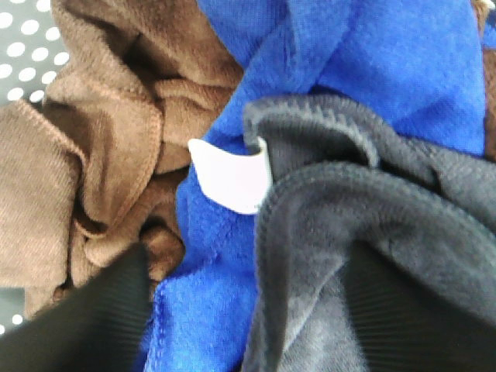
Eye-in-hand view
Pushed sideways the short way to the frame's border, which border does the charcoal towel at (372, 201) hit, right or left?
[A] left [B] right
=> B
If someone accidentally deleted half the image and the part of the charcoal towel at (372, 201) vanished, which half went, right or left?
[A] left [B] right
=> B
